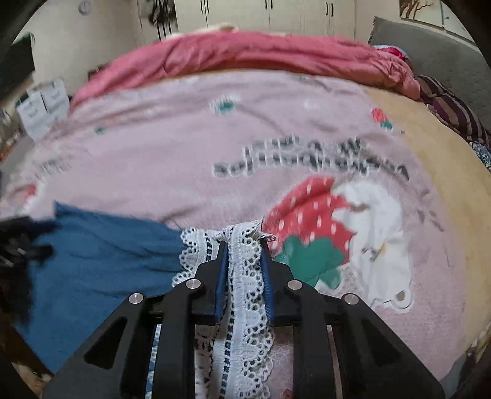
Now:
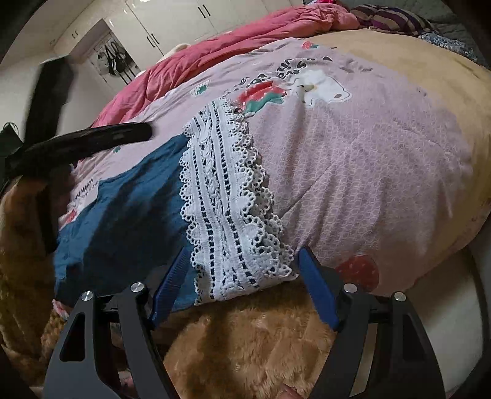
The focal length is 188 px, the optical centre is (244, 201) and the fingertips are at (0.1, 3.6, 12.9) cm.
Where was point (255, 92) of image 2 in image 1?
[304, 203]
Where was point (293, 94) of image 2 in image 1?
[357, 271]
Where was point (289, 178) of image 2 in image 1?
out of view
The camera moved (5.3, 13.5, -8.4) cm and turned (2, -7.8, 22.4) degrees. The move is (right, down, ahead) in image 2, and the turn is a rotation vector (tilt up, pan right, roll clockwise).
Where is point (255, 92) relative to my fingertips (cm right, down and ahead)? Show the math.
Match in image 1: (304, 203)
Lens distortion: too large to triangulate
Depth ~ 23.2 cm
Right of the camera ~ 1.5 cm
Down from the camera ~ -15.3 cm
From the fingertips = (right, down, depth) - fingertips = (1.5, -15.3, 23.2) - (0.1, 3.6, 12.9) = (1.4, -18.9, 10.3) cm
Between the fingers? no
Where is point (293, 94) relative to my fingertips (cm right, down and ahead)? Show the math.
Match in image 1: (357, 271)
Lens distortion: too large to triangulate
Depth ~ 18.1 cm
Right of the camera ~ 5.5 cm
Down from the camera ~ -11.9 cm
From the fingertips = (right, down, depth) - fingertips = (5.5, -11.9, 18.1) - (0.1, 3.6, 12.9) = (5.4, -15.5, 5.2) cm
Between the fingers? no
